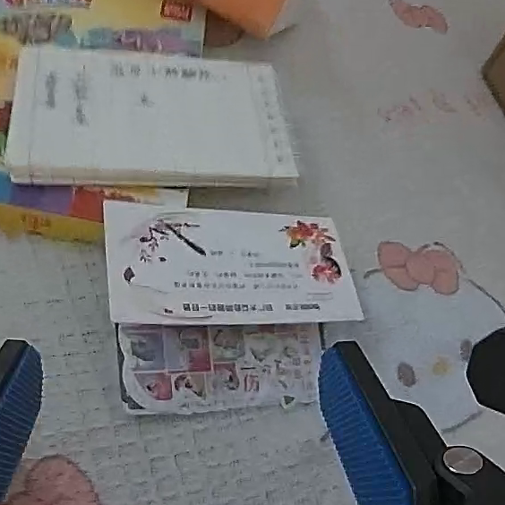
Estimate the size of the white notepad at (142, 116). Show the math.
Actual size: about 13.4 cm
Opposite edges: (11, 114), (285, 119)
Size in pixels = sqrt((285 - 11)^2 + (119 - 114)^2) = 274 px
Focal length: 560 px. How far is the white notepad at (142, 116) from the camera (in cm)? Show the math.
Depth = focal length * actual size / size in pixels = 560 * 13.4 / 274 = 27.4 cm
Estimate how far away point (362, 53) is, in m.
0.367
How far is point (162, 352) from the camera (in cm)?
21.8
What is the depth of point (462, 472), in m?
0.074
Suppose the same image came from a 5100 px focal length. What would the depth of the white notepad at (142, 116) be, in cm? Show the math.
Depth = focal length * actual size / size in pixels = 5100 * 13.4 / 274 = 249.4 cm
